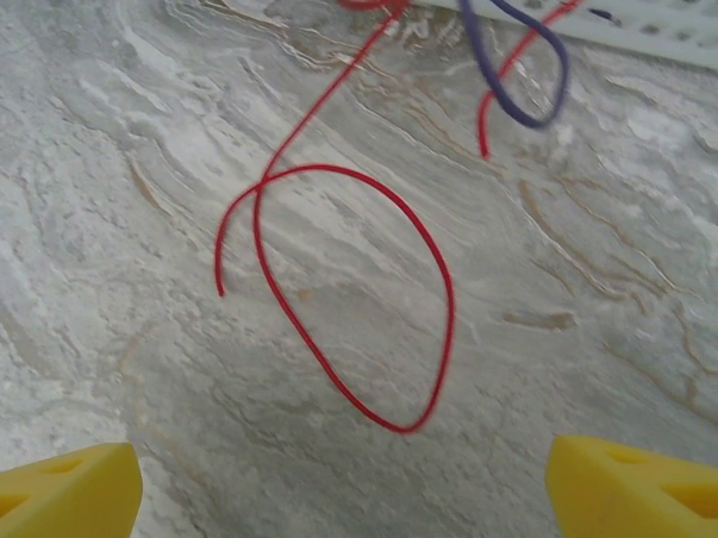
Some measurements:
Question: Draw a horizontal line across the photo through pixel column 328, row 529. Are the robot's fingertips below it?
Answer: No.

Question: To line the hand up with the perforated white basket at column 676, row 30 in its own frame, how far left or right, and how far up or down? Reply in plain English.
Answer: In the gripper's frame, pointing the fingers straight at the perforated white basket at column 676, row 30 calls for a shift of 13.0 centimetres right and 8.5 centimetres up.

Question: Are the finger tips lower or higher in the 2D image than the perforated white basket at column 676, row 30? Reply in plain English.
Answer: The finger tips are lower in the 2D image.

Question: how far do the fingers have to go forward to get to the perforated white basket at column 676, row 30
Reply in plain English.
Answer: Only counting the approach direction, the perforated white basket at column 676, row 30 is forward of the fingertip plane by 13.3 centimetres.

